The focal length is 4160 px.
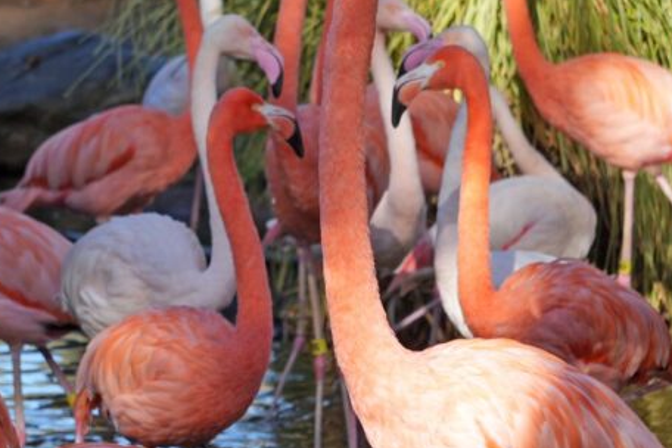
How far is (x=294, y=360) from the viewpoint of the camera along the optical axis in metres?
13.9

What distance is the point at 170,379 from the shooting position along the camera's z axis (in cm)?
989

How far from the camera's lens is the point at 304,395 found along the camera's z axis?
14350 millimetres

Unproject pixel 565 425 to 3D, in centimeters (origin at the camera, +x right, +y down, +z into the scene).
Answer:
(41, 36, 752)

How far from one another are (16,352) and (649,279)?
3037 millimetres

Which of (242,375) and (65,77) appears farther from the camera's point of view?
(65,77)

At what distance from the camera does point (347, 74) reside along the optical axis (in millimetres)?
7468

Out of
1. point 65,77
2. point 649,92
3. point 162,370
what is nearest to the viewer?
point 162,370

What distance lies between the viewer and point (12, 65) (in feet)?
68.5

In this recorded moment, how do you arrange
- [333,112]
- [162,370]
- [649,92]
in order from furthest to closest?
[649,92]
[162,370]
[333,112]

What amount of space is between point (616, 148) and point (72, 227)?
5534 millimetres

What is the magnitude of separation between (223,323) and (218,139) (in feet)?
2.09

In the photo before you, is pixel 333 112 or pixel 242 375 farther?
pixel 242 375

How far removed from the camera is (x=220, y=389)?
9.96 m

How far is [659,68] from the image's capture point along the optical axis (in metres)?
13.8

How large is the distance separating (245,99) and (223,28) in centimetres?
147

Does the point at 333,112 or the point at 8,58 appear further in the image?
the point at 8,58

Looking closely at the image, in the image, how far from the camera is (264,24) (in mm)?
15363

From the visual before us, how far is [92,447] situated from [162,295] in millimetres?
3439

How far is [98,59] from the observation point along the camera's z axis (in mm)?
18146

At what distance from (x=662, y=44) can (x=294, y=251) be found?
1789mm

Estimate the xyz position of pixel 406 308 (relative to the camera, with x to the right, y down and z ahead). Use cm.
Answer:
(26, 31, 1535)

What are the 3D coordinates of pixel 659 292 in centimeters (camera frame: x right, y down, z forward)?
(112, 24, 1448)
